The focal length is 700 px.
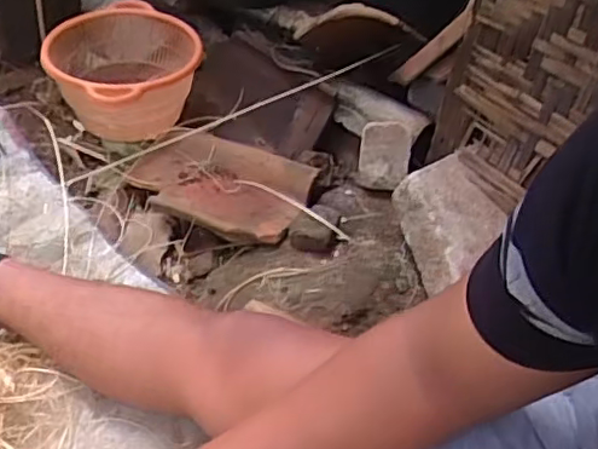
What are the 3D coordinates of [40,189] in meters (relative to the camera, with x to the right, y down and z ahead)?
(-0.392, -0.053, 1.054)

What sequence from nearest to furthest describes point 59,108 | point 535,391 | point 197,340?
1. point 535,391
2. point 197,340
3. point 59,108

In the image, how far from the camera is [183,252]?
3.251 feet

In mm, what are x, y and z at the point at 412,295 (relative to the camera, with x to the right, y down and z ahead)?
(148, 93, 914)

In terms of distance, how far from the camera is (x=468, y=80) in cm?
94.1

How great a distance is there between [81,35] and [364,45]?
0.48 meters

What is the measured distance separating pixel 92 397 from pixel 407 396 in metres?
0.44

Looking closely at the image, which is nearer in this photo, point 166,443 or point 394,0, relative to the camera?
point 166,443

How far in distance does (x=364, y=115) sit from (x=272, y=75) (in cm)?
17.9

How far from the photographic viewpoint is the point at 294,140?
1144mm

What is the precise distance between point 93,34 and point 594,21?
0.79 meters

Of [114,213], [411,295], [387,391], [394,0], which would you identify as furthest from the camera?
[394,0]

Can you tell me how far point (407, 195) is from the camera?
3.057 feet

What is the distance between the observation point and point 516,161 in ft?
3.01

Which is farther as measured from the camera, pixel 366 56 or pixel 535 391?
pixel 366 56

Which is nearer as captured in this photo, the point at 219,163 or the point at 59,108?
the point at 219,163

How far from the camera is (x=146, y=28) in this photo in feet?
3.92

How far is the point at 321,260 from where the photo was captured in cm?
96.3

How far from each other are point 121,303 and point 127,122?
0.41 m

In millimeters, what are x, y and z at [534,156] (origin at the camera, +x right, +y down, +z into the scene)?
(301, -86, 896)

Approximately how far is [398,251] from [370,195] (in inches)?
4.75

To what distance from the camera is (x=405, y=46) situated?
3.546 ft

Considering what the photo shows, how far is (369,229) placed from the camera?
3.340 feet
